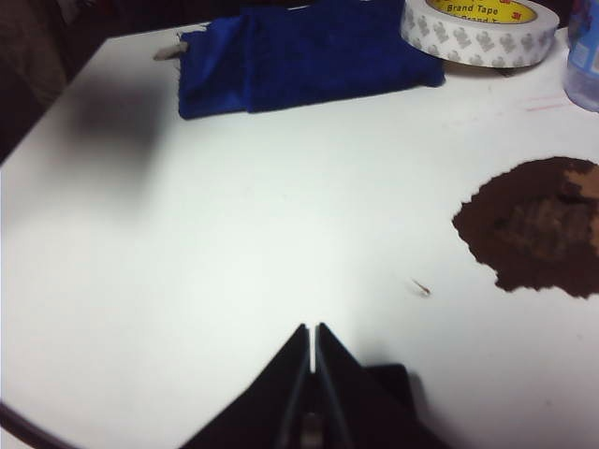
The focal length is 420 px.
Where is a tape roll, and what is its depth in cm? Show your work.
Location: (477, 33)
Endpoints: (401, 34), (554, 34)
Apparent size = 554 - 401 = 153 px
Real size ~ 11.0 cm
Distance = focal length * real size / apparent size = 420 * 11.0 / 153 = 30.2 cm
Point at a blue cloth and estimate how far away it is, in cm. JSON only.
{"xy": [299, 51], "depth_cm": 35.0}
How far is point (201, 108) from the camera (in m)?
0.331
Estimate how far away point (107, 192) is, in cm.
27.4
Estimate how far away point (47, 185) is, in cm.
28.9
